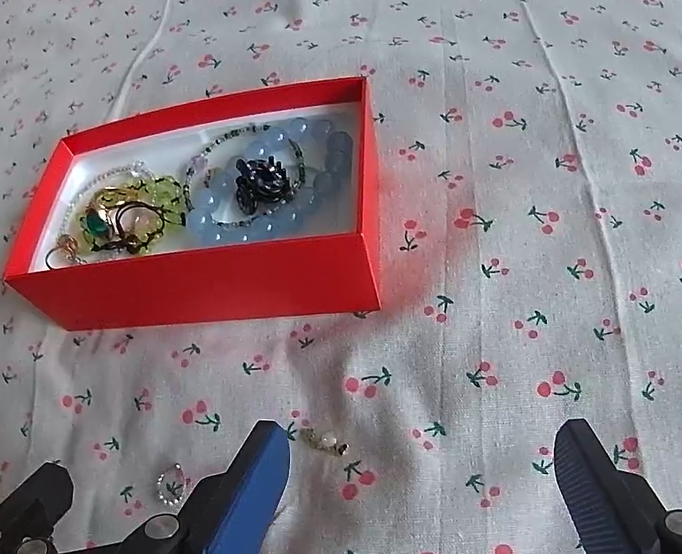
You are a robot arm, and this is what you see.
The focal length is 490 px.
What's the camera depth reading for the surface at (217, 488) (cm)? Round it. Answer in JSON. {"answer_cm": 9}
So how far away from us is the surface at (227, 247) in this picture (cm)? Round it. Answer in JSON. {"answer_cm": 18}
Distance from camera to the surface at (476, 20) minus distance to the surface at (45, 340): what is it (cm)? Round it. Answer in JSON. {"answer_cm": 7}
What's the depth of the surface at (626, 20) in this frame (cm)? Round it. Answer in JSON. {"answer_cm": 29}
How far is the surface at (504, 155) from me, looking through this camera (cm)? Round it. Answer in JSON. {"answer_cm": 25}
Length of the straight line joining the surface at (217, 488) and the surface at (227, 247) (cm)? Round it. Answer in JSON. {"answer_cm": 10}
